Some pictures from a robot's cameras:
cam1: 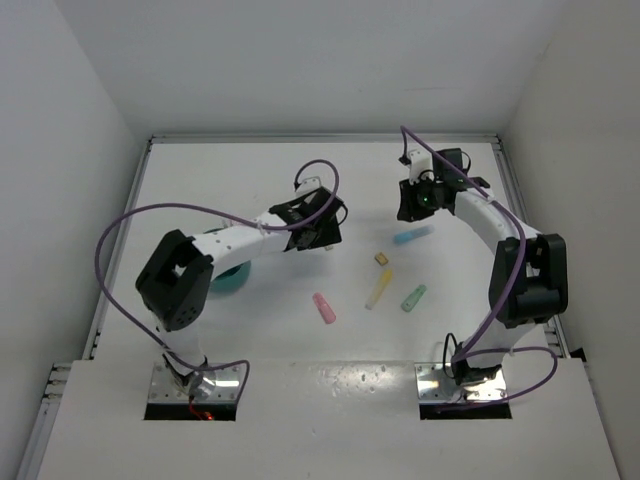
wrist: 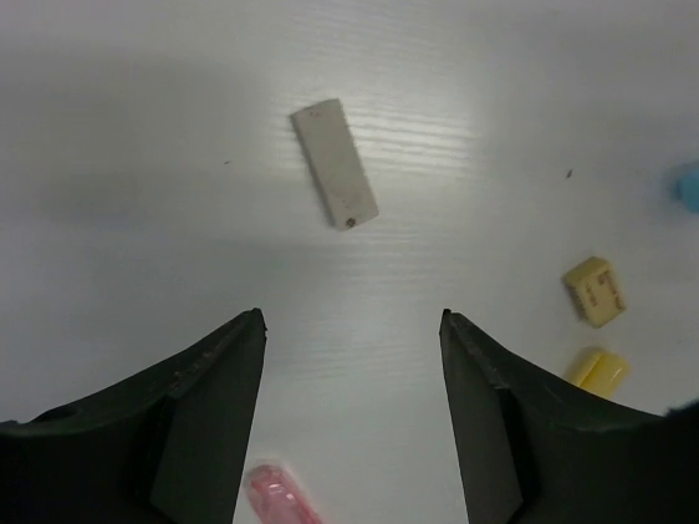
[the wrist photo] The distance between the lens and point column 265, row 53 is 20.3 centimetres.
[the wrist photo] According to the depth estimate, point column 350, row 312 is 23.8 centimetres from the camera.
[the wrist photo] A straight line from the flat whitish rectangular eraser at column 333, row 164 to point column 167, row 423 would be 15.3 centimetres long.
